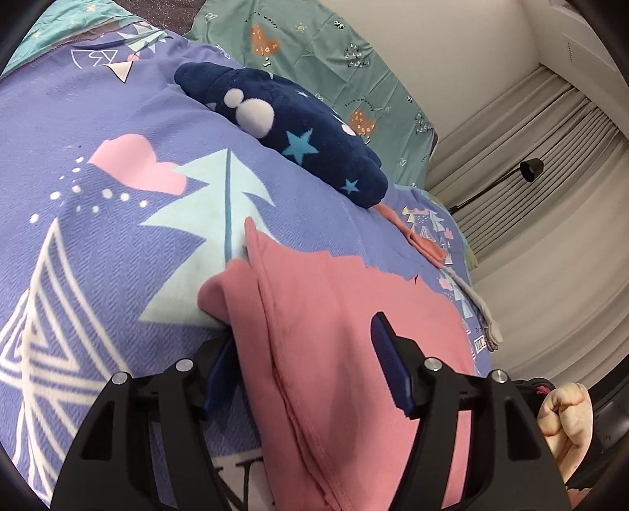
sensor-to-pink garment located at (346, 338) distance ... 13.8 centimeters.
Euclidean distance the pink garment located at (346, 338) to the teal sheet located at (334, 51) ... 104.8 centimeters.
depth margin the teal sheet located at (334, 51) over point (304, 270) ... 55.6 centimeters.
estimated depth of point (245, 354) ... 9.0 centimeters.
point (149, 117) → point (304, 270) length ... 18.4 centimeters.
